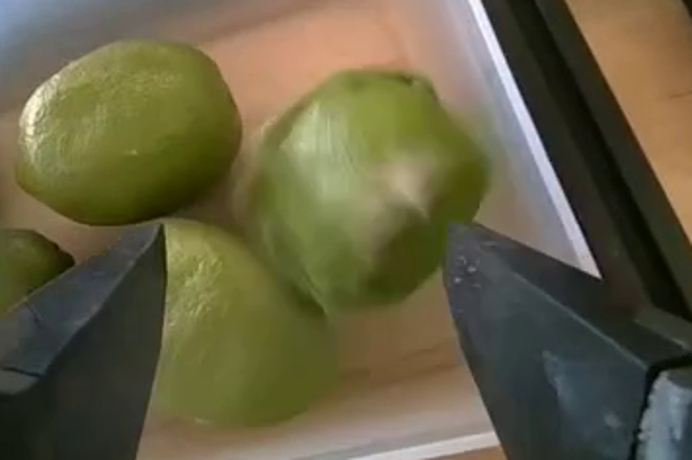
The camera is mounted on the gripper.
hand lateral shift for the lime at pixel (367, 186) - Right 1.1 centimeters
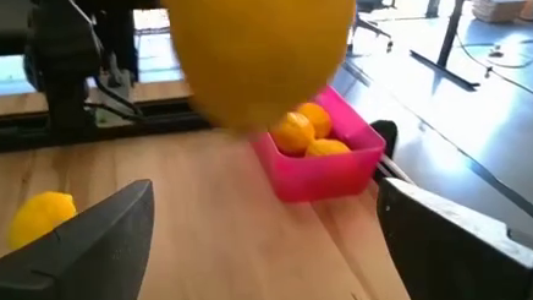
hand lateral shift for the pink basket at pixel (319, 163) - Right 7.6 centimeters
